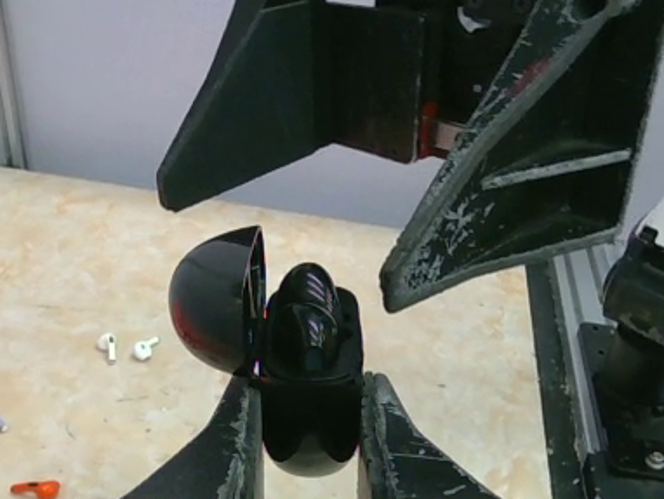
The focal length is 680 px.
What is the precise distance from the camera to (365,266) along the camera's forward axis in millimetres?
752

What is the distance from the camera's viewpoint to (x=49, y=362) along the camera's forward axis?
564 millimetres

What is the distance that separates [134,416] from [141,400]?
1.9 centimetres

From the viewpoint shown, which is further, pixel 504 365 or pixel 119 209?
pixel 119 209

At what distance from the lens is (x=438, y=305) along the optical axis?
698mm

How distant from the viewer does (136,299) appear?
25.87 inches

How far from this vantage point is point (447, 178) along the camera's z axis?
154mm

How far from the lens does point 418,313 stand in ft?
2.234

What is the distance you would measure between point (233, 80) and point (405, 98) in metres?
0.057

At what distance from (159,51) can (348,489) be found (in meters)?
0.597

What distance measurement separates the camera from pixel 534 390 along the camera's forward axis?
1.942ft

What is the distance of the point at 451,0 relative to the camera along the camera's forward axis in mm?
222

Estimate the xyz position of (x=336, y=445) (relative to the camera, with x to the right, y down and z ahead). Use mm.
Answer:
(1, 37, 125)

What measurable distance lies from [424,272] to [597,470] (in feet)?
1.415

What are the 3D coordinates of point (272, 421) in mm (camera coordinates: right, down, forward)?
(-11, 32, 124)

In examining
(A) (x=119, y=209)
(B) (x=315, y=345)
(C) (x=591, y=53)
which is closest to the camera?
(B) (x=315, y=345)

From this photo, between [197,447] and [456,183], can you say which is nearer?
[197,447]

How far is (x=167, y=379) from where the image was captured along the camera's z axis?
1.830 ft

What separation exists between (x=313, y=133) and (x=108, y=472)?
33.4 centimetres

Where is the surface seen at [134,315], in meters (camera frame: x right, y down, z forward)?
(-0.186, 0.063, 0.634)

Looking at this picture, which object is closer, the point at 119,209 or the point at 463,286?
the point at 463,286

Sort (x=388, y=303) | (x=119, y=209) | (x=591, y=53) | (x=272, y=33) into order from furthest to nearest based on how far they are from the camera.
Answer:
(x=119, y=209) > (x=272, y=33) > (x=591, y=53) > (x=388, y=303)

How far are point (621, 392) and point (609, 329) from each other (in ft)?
0.368
